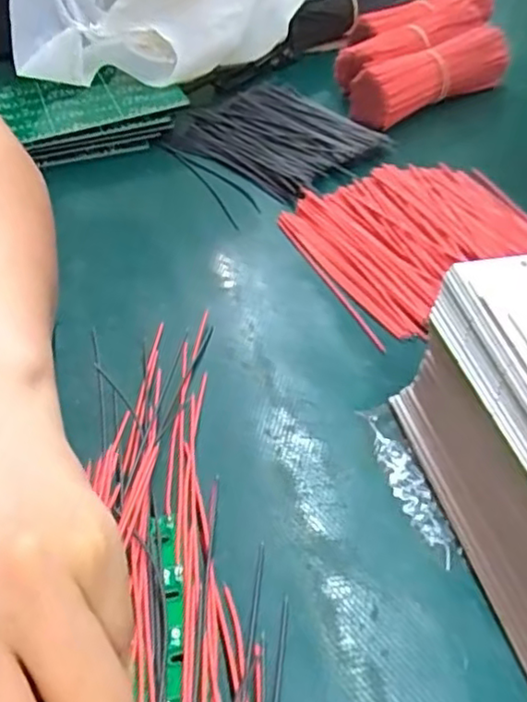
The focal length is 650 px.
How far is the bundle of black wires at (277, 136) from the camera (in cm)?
43.5
